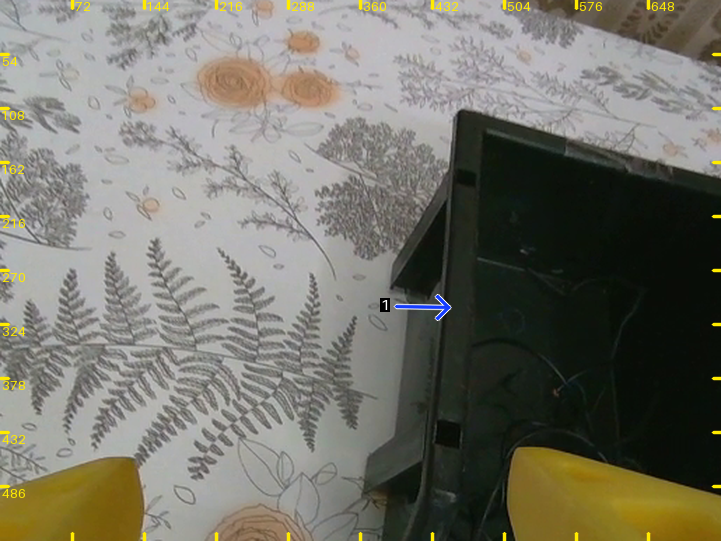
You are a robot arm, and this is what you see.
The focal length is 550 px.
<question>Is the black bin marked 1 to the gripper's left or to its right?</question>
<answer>right</answer>
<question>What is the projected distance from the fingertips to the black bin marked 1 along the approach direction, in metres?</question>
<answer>0.073</answer>
